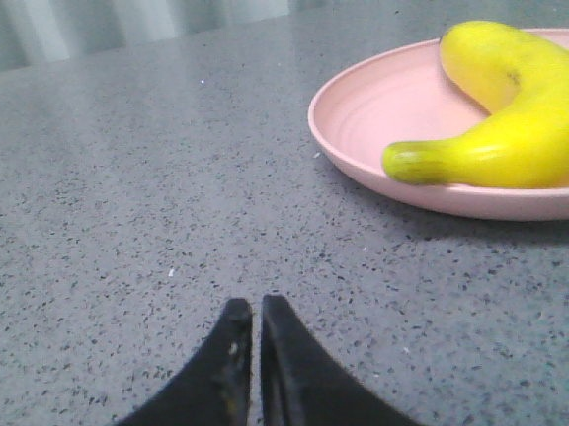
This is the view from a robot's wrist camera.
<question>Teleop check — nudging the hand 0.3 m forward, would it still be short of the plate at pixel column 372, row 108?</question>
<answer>no</answer>
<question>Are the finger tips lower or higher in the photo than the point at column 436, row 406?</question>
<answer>higher</answer>
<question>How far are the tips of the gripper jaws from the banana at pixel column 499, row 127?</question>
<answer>0.141 m</answer>
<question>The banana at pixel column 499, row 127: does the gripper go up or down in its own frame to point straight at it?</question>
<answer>up</answer>
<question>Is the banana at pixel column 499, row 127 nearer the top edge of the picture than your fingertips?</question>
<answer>yes</answer>
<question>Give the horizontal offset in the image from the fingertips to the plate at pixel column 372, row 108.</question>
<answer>0.081 m right</answer>
